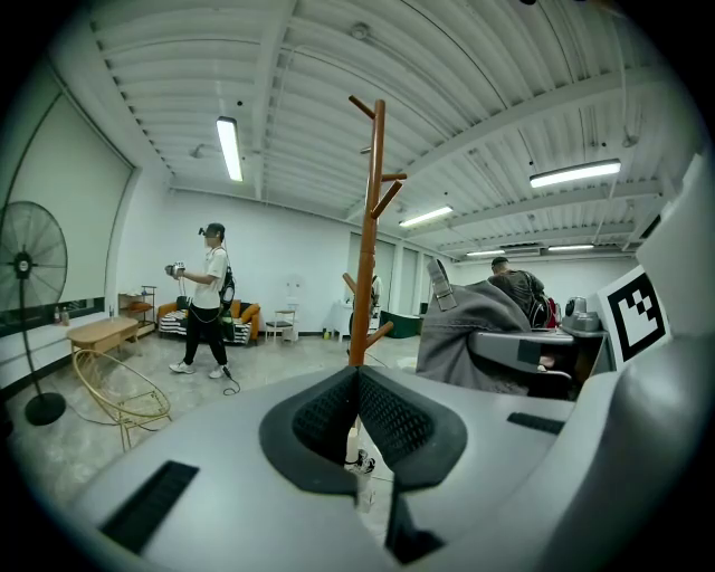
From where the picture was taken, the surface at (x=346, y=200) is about 433.5cm away.
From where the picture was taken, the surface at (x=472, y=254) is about 610.6cm away.
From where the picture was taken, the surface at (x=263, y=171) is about 297.5cm away.
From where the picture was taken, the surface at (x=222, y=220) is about 361.9cm away.
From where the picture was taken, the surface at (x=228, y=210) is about 365.6cm away.
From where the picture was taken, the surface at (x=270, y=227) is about 425.6cm away.
